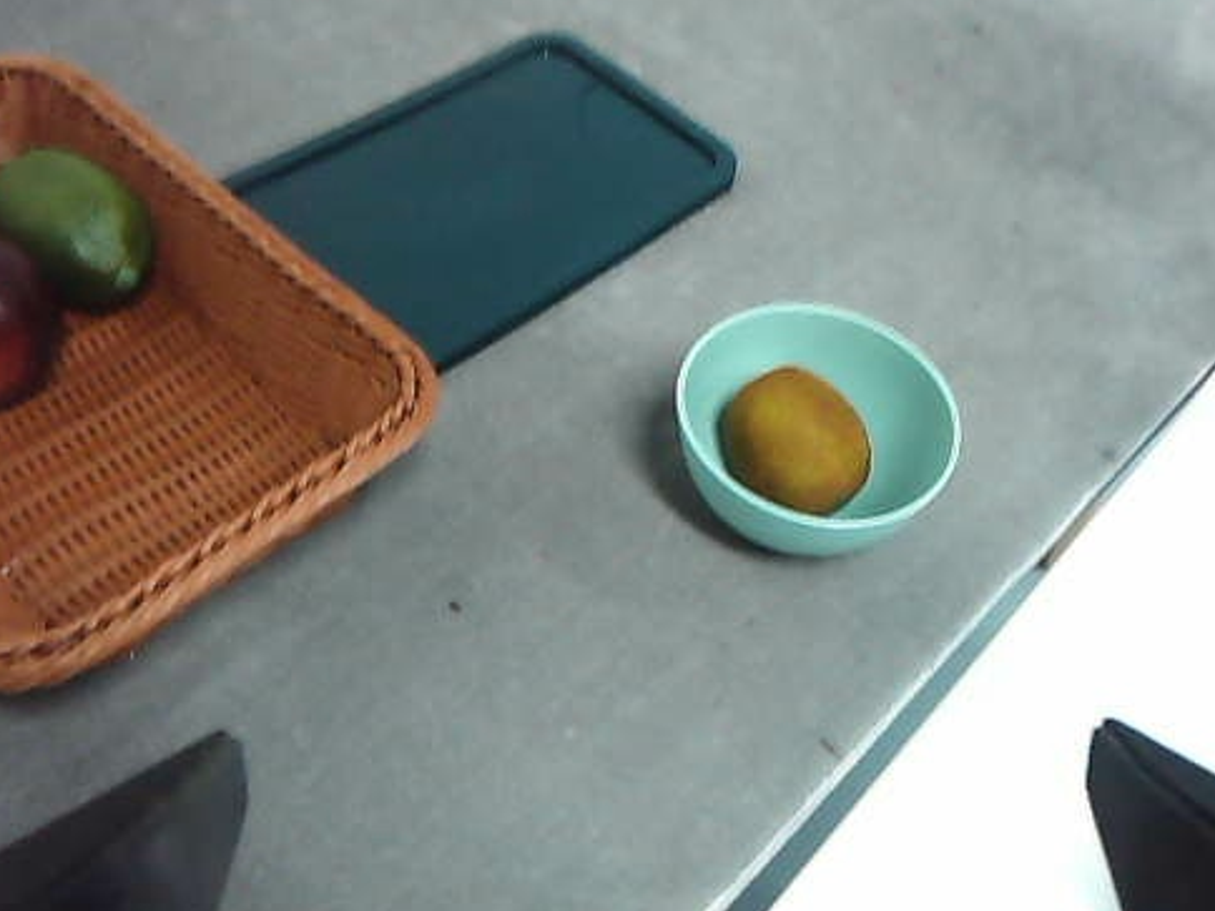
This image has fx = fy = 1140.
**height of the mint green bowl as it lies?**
0.050 meters

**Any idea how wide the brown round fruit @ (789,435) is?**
0.067 meters

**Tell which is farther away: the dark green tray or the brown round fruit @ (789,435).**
the dark green tray

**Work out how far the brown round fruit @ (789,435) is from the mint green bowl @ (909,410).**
0.062 meters

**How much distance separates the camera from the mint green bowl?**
0.504 meters

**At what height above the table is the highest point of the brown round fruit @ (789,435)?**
0.045 meters

